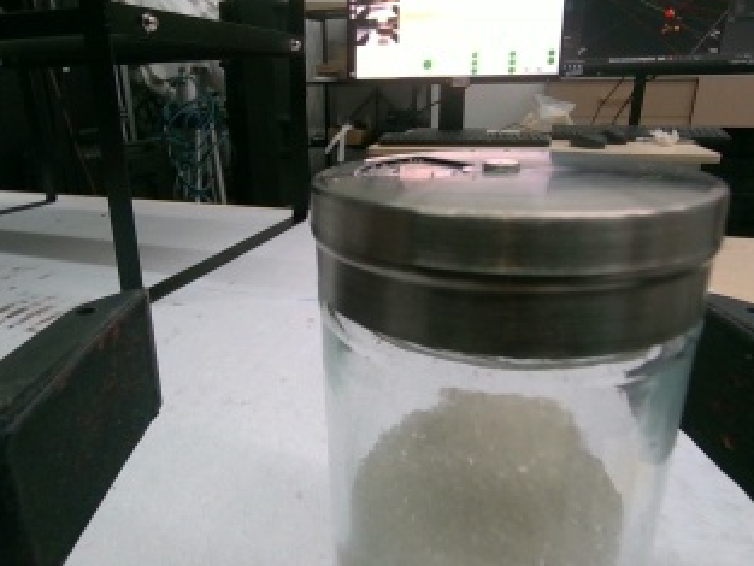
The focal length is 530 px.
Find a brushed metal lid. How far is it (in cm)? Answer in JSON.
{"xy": [485, 258], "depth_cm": 4.6}
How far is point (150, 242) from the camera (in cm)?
40.8
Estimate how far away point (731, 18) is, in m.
1.287
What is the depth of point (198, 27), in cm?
29.3
